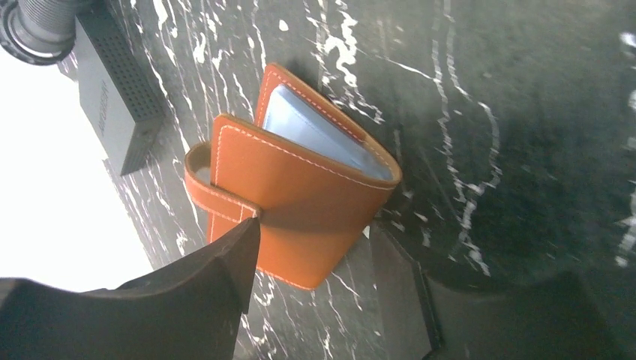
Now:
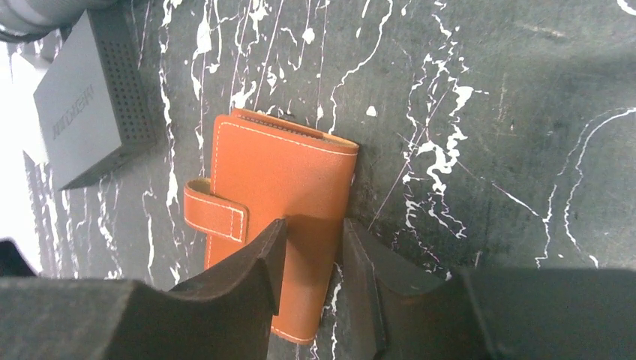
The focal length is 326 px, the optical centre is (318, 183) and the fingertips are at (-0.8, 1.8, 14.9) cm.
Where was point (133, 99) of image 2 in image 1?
[135, 82]
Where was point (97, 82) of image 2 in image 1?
[105, 75]
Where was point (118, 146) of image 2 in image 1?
[134, 126]
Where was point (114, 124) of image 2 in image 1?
[125, 107]
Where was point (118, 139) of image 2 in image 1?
[132, 119]
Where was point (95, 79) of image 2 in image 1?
[103, 74]
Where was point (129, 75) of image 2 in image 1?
[126, 62]
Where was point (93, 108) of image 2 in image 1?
[111, 99]
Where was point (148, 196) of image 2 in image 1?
[176, 163]
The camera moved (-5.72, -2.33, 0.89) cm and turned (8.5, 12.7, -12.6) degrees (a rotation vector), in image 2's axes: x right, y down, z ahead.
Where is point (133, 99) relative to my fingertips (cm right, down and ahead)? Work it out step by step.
Match in image 1: (135, 82)
Lens distortion: small
Corrected for the turn = (135, 82) rotated by (-8.5, -12.7, 12.6) degrees = (64, 72)
Shift in x = 64 - 133 = -69 px
Pixels from centre = 64 - 318 = -254 px
Depth = (focal length · move right - pixels from centre · move ahead) / shift = (326 · (-5.72) - (-254) · 0.89) / (-69) = (-1864.72 - (-226.06)) / (-69) = -1638.66 / (-69) = 23.7 cm
Right of the camera = (x - centre x) · depth / focal length = (133 - 318) · 23.7 / 326 = -13.4 cm
Down from the camera = (y - centre y) · depth / focal length = (99 - 183) · 23.7 / 326 = -6.1 cm
Offset = (right, down, depth) - fingertips = (-13.4, -6.1, 23.7) - (-0.8, 1.8, 14.9) = (-12.6, -7.9, 8.8) cm
Would closing now pinch that exact spot? no
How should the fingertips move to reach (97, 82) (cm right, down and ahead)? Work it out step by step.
Match in image 1: (105, 75)
Lens distortion: small
Corrected for the turn = (105, 75) rotated by (-8.5, -12.7, 12.6) degrees = (29, 55)
Shift in x = 29 - 97 = -68 px
Pixels from centre = 29 - 318 = -289 px
Depth = (focal length · move right - pixels from centre · move ahead) / shift = (326 · (-5.72) - (-289) · 0.89) / (-68) = (-1864.72 - (-257.21)) / (-68) = -1607.51 / (-68) = 23.6 cm
Right of the camera ≈ -16.2 cm
Down from the camera ≈ -7.4 cm
Offset = (right, down, depth) - fingertips = (-16.2, -7.4, 23.6) - (-0.8, 1.8, 14.9) = (-15.4, -9.2, 8.7) cm
Would closing now pinch that exact spot? no
